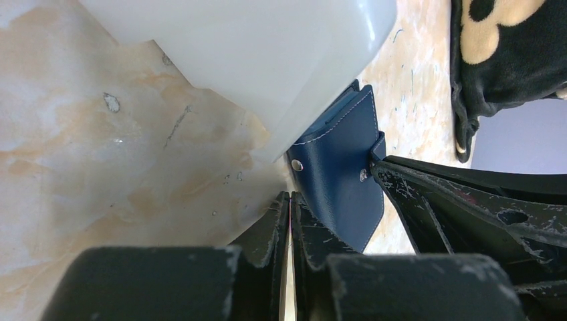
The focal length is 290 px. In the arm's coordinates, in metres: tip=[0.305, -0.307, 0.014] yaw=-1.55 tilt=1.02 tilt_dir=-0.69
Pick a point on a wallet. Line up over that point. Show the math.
Wallet: pixel (331, 154)
Where the gripper would land: (281, 196)
Offset right in the image ≈ 0.017 m
Offset up in the image ≈ 0.023 m
Image right, in the arm's axes = (cos(yaw), sin(yaw)) = (cos(-1.55), sin(-1.55)) = (0.021, -1.000)
Image up, in the arm's axes = (-sin(yaw), cos(yaw)) = (1.000, 0.021)
Move = offset right · image right + offset up · image up = 0.017 · (0.021, -1.000) + 0.023 · (1.000, 0.021) = (0.023, -0.017) m
Goal = tip + move = (0.305, -0.307) + (0.023, -0.017) = (0.328, -0.324) m
Length of the move = √(0.023² + (-0.017)²) = 0.029 m
Already lined up (within 0.02 m)? 0.029 ≥ 0.02, so no
